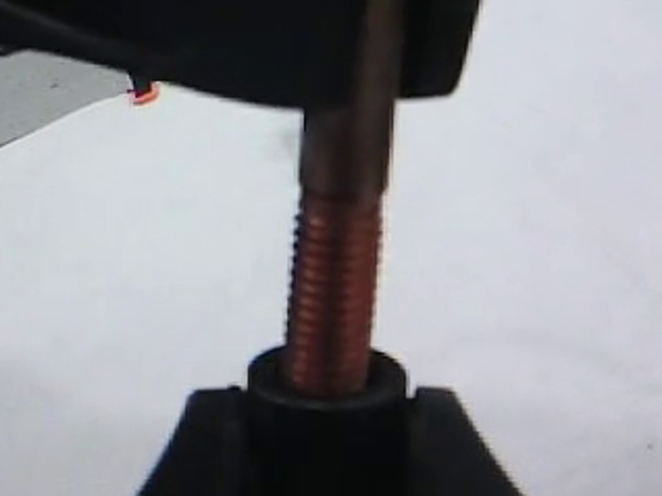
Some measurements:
1. Does the surface at column 629, row 465 appear closer to the camera than the surface at column 96, row 278 in this picture? Yes or no?
Yes
2. Range to the surface at column 175, row 355?
Around 48.9 cm.
3. Camera distance of the surface at column 558, row 469?
Estimated at 38.6 cm.
4. Give me the range from the camera to the surface at column 194, row 482.
Maybe 9.3 cm.
